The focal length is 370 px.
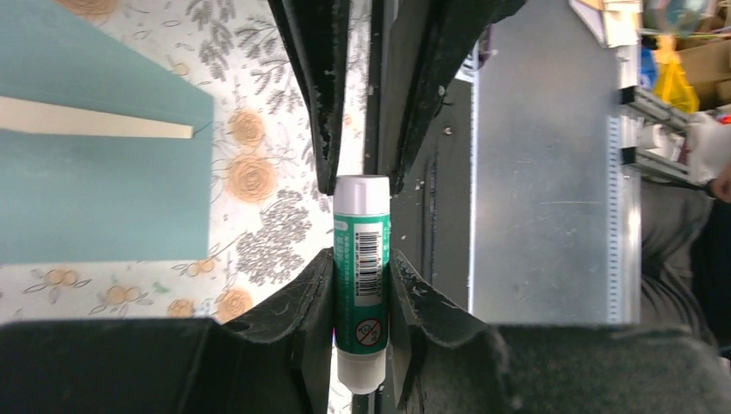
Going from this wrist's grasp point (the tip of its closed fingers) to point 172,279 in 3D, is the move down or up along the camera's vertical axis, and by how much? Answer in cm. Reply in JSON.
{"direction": "down", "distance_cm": 3.3}

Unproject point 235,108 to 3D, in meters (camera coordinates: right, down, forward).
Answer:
(-0.109, -0.085, 0.305)

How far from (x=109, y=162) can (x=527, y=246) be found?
1.568 ft

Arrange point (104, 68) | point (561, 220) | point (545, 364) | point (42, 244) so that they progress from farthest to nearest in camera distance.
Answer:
point (561, 220) > point (104, 68) > point (42, 244) > point (545, 364)

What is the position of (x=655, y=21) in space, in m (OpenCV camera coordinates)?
(1.763, -1.160, 2.242)

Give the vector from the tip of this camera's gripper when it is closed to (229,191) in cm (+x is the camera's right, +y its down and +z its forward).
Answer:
(-10.9, -3.5, 15.1)

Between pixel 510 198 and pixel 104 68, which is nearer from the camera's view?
pixel 104 68

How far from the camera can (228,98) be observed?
302mm

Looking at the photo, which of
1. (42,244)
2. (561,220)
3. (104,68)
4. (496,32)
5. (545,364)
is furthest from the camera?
(561,220)

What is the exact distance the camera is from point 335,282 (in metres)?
0.12

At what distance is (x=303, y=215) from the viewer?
0.33m

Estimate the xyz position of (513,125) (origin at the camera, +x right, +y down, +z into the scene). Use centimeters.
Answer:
(19.6, -11.5, 49.6)

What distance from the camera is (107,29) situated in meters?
0.26

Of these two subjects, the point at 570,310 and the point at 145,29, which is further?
the point at 570,310

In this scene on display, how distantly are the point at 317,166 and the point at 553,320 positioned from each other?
53.3 centimetres

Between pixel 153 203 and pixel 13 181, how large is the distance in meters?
0.08

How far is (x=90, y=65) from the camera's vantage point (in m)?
0.25

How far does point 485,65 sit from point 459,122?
98 millimetres

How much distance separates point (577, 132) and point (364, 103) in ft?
1.31

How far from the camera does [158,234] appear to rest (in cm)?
27.2

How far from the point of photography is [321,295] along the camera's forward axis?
0.316 feet

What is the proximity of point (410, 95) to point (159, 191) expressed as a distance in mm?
238

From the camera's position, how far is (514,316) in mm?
484

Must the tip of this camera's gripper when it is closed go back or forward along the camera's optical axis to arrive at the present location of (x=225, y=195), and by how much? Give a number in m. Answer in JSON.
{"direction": "forward", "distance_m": 0.149}

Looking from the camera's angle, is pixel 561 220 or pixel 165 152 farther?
pixel 561 220

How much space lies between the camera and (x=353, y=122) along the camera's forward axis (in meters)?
0.37

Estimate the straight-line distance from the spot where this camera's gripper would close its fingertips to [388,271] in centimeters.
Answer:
2.6
